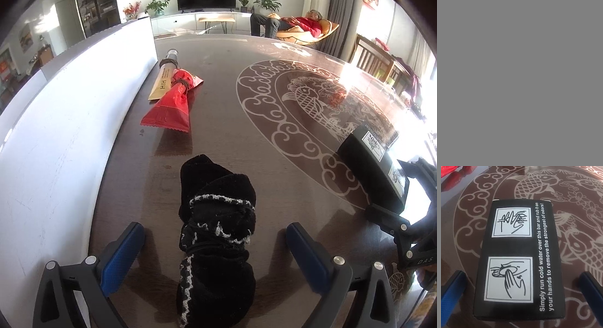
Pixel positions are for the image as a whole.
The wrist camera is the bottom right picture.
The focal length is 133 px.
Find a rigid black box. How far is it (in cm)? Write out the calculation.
Pixel: (519, 260)
Endpoints: (479, 260), (560, 260)
Size in pixels = 560 - 479 = 81 px
True size ≈ 5.5 cm
Distance from the camera = focal length · true size / size in pixels = 133 · 5.5 / 81 = 9.0 cm
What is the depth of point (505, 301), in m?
0.07
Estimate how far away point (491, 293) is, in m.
0.07
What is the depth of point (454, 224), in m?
0.15
